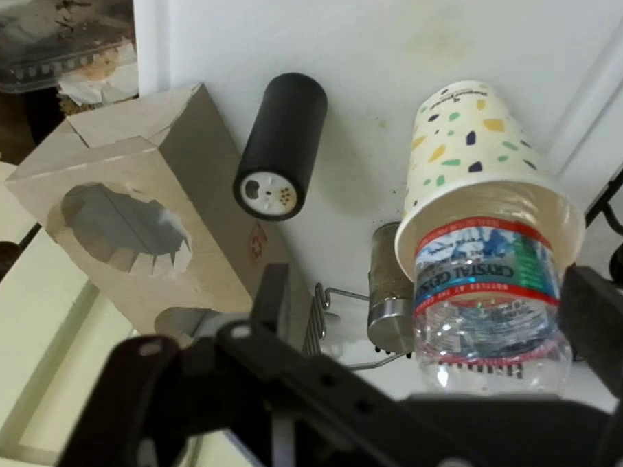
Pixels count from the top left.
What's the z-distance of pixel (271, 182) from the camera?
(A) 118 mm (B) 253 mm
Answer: B
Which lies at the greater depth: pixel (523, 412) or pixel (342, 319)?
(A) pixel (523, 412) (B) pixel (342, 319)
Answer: B
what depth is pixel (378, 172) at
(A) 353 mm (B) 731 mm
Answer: A
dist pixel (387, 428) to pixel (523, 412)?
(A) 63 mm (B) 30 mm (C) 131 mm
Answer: B
